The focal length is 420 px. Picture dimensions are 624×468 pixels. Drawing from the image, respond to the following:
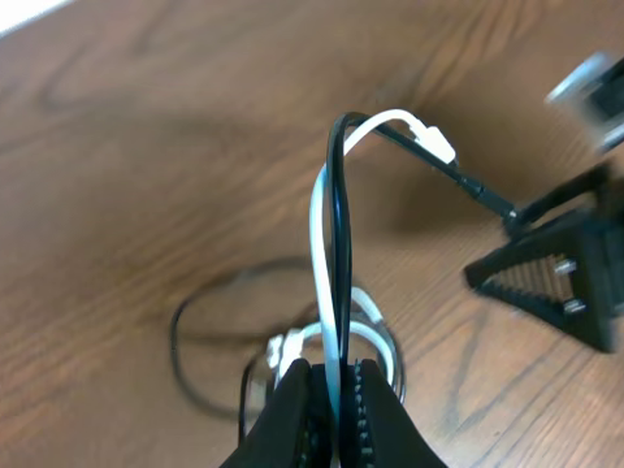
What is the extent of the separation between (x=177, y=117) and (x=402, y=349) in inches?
12.03

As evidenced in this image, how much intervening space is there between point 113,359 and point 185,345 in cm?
5.6

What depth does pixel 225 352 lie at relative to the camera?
34.9cm

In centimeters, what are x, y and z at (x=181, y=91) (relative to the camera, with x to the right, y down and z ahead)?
(-13.1, -14.4, 43.5)

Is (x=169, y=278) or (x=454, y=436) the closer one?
(x=454, y=436)

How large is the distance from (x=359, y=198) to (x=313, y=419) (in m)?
0.330

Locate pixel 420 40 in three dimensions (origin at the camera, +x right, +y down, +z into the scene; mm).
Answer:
(123, -219, 471)

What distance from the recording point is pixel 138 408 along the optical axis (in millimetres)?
333

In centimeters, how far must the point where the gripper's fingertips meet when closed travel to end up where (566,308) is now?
15.7

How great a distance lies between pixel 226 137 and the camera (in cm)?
41.8

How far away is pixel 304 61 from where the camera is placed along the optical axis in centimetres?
45.4

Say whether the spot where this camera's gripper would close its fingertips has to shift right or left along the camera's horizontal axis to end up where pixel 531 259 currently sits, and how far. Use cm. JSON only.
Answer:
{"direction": "right", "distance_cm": 10.3}

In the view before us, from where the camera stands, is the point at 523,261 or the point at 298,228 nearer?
the point at 523,261

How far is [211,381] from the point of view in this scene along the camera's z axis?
13.43 inches

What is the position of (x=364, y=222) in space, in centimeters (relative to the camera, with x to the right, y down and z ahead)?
(4.9, -1.0, 39.2)

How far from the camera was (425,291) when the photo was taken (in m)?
0.372

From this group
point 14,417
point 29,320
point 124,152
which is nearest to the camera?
point 14,417

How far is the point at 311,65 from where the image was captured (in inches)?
17.82

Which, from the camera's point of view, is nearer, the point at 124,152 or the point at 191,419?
the point at 191,419

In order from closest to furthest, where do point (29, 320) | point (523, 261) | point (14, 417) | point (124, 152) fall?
point (523, 261)
point (14, 417)
point (29, 320)
point (124, 152)

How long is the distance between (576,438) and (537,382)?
0.169ft

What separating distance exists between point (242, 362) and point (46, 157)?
0.866ft

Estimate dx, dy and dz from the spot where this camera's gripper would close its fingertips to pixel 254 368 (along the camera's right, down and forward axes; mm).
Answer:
(-51, 75, 250)

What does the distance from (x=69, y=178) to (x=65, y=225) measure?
1.81 inches

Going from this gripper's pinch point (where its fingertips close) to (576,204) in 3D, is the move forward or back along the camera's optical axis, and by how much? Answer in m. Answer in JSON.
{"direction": "forward", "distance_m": 0.158}

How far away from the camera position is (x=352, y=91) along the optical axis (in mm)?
442

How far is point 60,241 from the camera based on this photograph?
377 mm
